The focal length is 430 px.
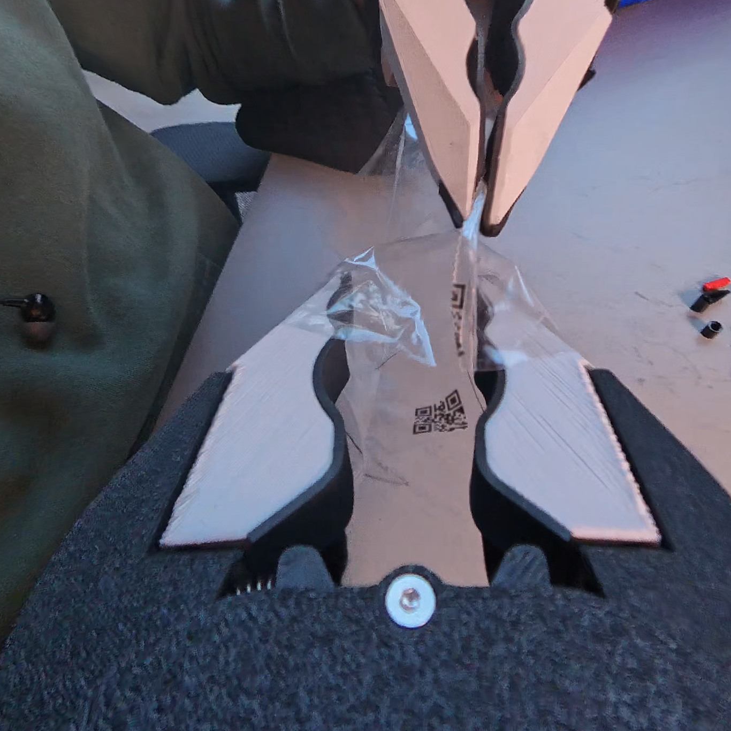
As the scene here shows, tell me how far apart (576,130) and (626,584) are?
34.5 centimetres

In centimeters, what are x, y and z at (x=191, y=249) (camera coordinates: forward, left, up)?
(28.2, 10.7, 7.7)

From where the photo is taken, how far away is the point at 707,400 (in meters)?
0.20

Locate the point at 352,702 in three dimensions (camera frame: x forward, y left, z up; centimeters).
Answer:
(4.8, 0.1, -3.3)

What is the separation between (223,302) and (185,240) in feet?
0.15

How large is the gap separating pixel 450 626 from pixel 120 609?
42mm

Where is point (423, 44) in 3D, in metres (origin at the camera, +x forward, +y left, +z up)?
(0.099, -0.015, 0.082)

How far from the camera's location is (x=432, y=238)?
116 mm

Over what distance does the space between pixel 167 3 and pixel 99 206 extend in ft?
0.53

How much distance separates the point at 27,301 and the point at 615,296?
30.0 cm

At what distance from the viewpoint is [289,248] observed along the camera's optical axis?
29.2 centimetres

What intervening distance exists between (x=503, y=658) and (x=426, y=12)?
132 mm

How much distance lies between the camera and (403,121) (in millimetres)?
303

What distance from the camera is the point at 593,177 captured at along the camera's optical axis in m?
0.28

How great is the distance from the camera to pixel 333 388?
0.11 m

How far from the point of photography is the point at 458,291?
105 mm

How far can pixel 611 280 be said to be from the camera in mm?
241

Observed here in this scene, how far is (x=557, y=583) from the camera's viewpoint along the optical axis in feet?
0.22
